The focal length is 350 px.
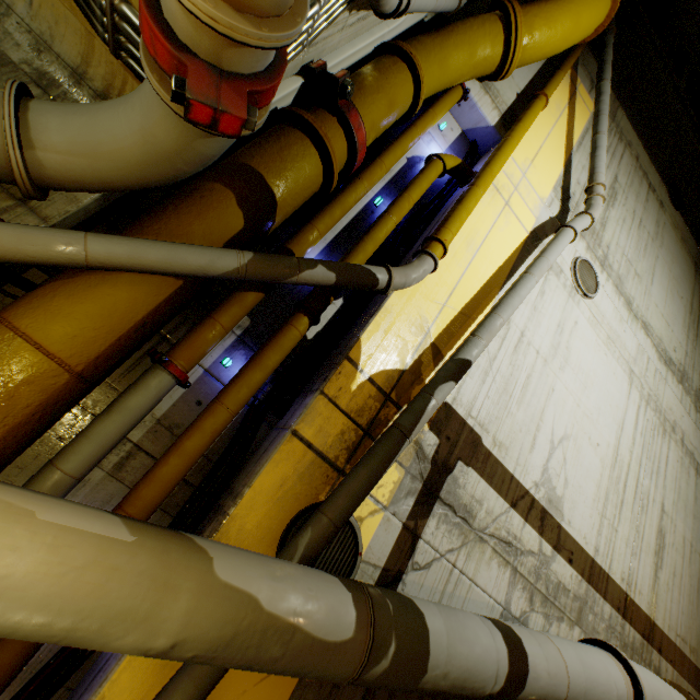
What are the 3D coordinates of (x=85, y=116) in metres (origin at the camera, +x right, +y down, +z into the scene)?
(-1.54, -1.36, 2.04)

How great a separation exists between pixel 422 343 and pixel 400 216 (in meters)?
1.68

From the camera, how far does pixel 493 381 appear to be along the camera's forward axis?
4.75 meters

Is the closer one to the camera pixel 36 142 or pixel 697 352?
pixel 36 142

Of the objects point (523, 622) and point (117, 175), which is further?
point (523, 622)

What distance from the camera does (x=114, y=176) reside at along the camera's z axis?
7.16 ft

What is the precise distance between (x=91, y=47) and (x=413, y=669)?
4.77 meters

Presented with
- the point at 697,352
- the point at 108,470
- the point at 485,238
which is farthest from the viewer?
the point at 697,352

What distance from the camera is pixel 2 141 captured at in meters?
1.94

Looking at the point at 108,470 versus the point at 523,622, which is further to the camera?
the point at 523,622

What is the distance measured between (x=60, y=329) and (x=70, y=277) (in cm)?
40

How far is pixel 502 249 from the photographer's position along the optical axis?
17.7 ft

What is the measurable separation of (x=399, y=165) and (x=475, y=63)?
1.93m

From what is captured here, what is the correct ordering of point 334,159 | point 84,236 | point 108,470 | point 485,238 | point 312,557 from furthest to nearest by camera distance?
1. point 485,238
2. point 334,159
3. point 108,470
4. point 312,557
5. point 84,236

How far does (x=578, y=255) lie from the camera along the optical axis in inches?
260

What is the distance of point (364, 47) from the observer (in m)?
4.30

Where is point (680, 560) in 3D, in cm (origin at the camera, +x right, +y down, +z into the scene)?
(620, 394, 655)

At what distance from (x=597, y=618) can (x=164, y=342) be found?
22.2 ft

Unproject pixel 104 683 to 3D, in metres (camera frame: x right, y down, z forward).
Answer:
(-1.59, 2.16, 2.27)

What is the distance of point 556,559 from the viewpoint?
4.75 m

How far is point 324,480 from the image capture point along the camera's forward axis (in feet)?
10.7

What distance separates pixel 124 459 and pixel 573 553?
580 cm

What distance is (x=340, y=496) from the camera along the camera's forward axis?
9.46 feet
